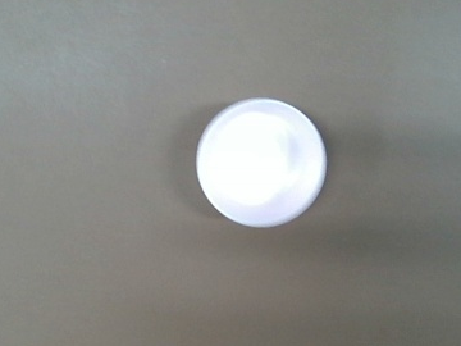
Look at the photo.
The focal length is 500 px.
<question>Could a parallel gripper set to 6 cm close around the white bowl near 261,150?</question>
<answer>No.</answer>
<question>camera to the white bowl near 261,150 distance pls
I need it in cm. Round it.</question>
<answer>49 cm.</answer>
